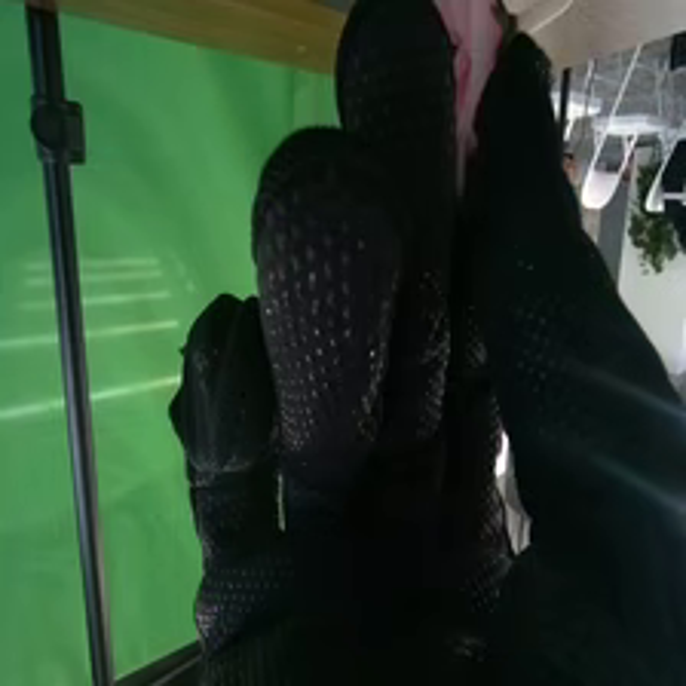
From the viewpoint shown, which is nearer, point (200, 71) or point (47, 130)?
point (47, 130)

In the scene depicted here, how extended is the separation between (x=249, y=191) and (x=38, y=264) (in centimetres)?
59.8

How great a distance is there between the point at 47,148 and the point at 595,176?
11.062 ft

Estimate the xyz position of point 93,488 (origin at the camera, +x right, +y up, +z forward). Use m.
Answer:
(-0.262, -0.086, 0.355)

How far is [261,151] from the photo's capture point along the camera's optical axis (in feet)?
3.948

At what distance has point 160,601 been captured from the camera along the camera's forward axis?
1.187m

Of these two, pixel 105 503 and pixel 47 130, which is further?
pixel 105 503

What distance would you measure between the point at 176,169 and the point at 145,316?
0.902 ft

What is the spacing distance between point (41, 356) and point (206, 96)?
2.085 ft

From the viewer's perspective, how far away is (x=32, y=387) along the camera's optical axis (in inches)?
38.12

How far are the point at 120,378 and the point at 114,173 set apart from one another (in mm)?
344

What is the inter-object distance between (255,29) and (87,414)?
27.3 centimetres

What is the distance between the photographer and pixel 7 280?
36.04 inches

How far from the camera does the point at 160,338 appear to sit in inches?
43.42

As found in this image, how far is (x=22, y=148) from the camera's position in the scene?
899 mm

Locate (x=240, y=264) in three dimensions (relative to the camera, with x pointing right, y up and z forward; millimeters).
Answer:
(-371, 149, 1210)

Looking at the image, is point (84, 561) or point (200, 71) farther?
point (200, 71)

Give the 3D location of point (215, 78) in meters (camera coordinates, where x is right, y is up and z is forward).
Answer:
(-0.417, 0.473, 1.100)

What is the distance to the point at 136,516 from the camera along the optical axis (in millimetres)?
1118

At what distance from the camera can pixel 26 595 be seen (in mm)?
1019

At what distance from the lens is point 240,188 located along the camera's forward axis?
3.877ft
